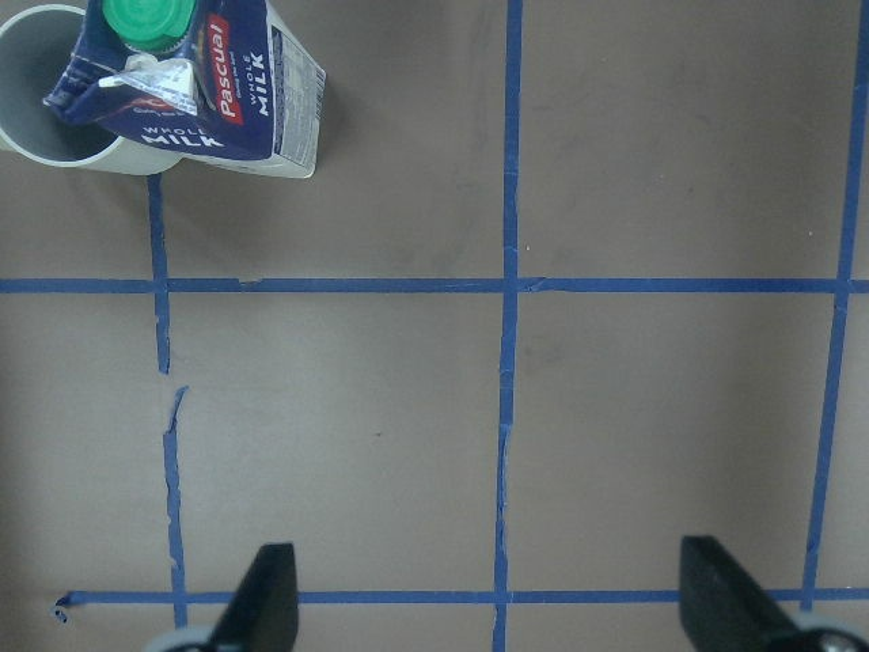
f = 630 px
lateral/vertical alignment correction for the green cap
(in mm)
117 left, then 160 up

